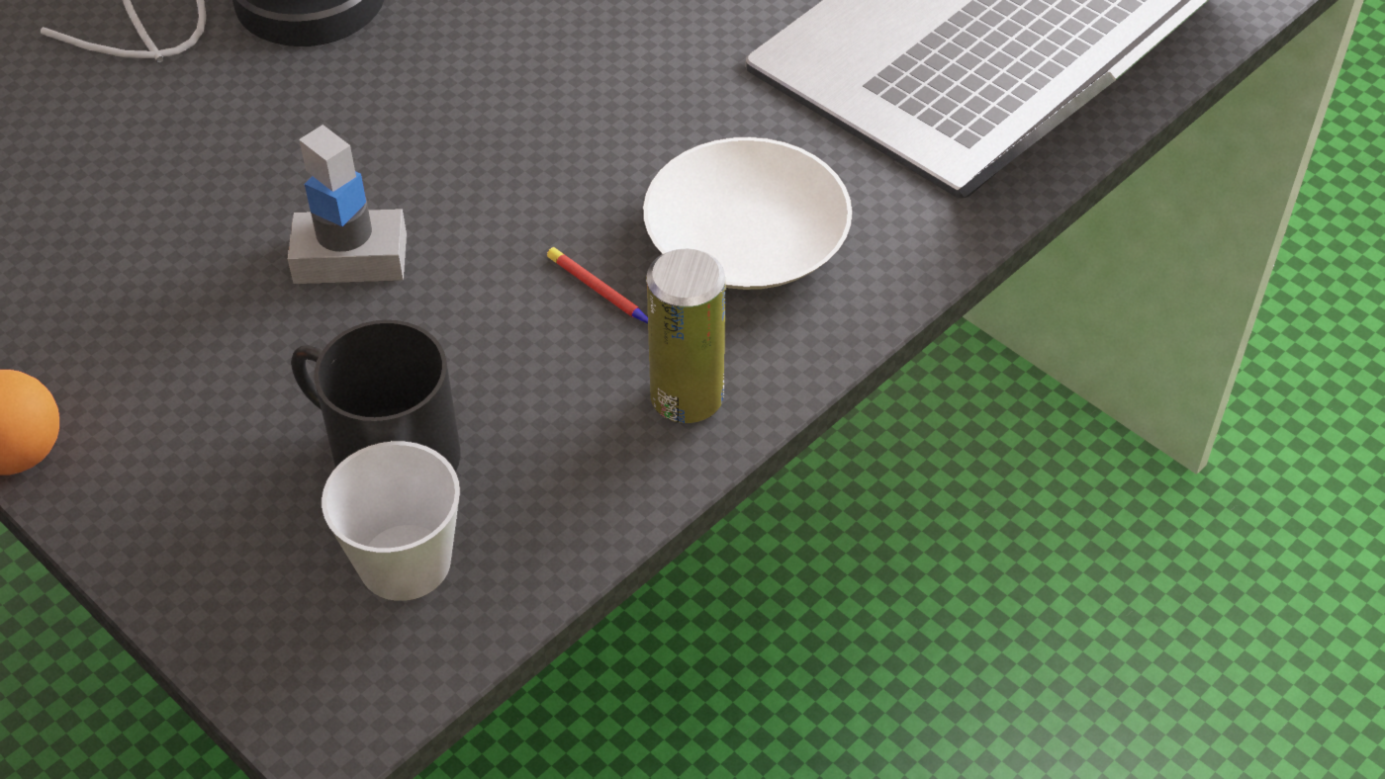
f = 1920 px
camera-to-spot at (17, 595) distance = 7.1ft
viewer distance to the cube at (336, 200) = 4.6ft
spatial distance the laptop at (959, 72) to the pen at (597, 285) = 1.2ft
the pen at (597, 285) observed depth = 4.8ft
the block at (327, 158) to the cube at (336, 200) straight line = 0.1ft
camera-to-block at (327, 158) distance = 4.5ft
distance from camera to the spot at (963, 93) = 5.2ft
